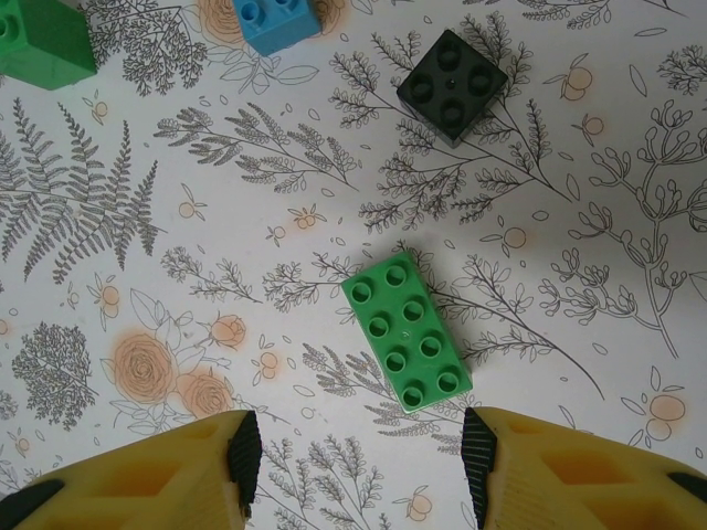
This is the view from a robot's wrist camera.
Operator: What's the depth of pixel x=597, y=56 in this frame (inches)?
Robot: 6.8 in
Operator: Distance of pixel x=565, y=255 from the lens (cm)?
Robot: 18.2 cm
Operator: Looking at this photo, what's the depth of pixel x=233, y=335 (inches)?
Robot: 8.7 in
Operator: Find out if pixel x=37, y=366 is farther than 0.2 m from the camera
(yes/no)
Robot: yes
